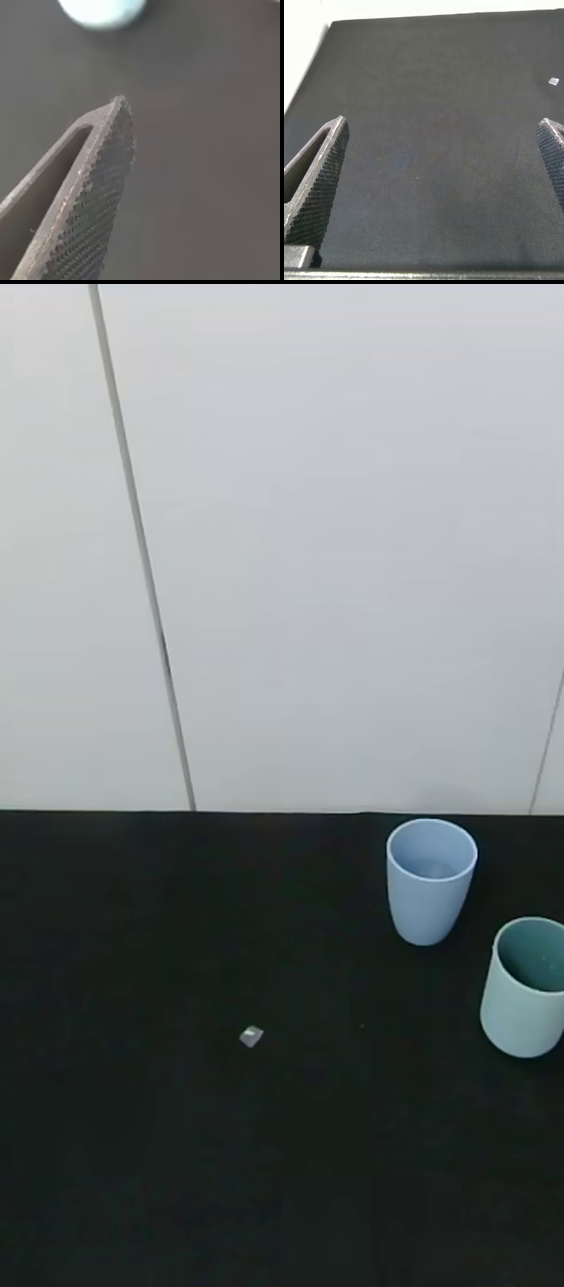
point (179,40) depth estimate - 39.7 cm.
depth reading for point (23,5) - 44.4 cm.
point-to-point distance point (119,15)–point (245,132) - 13.5 cm.
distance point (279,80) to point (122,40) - 12.3 cm.
